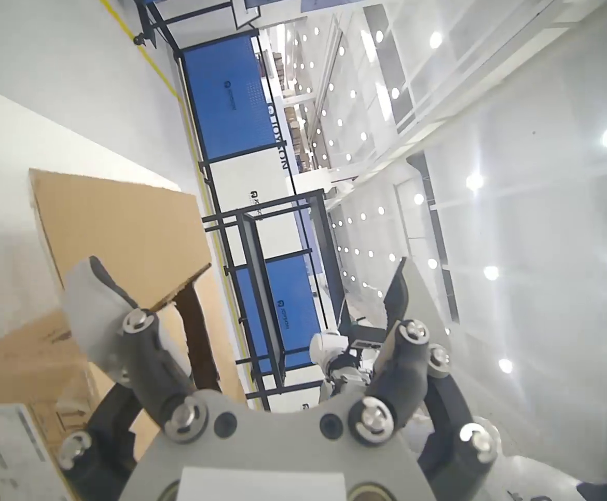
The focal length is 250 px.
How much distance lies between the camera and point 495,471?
40.5cm

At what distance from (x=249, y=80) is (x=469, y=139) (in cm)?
397.0

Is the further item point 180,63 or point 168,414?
point 180,63

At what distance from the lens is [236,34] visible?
9.719 feet

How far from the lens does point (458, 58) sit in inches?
150.90

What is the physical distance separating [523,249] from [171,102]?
17.771 feet

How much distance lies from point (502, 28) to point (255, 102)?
11.684 ft

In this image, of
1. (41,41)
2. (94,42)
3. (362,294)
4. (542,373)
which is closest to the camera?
(41,41)

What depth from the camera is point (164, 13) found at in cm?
237.1

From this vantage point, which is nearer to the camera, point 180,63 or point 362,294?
point 180,63

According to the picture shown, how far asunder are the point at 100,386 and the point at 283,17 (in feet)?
12.770

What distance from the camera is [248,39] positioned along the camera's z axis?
3.011 m

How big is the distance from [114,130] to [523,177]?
5.269 meters

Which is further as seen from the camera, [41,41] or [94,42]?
[94,42]

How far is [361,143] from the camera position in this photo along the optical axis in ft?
18.323

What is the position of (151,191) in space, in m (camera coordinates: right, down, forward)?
(-0.163, -0.063, 0.249)

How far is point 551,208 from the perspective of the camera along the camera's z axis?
3.639 m

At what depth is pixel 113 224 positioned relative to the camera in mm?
183

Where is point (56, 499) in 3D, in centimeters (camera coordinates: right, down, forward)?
(-18.9, 19.4, 14.8)

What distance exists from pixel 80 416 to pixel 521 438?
19.297ft

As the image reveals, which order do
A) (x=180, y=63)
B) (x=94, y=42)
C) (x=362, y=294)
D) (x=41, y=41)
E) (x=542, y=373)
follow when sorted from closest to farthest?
(x=41, y=41) → (x=94, y=42) → (x=180, y=63) → (x=542, y=373) → (x=362, y=294)

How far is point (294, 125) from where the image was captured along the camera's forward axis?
533.5 cm

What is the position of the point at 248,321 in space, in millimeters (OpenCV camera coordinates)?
(-741, 950, 3285)
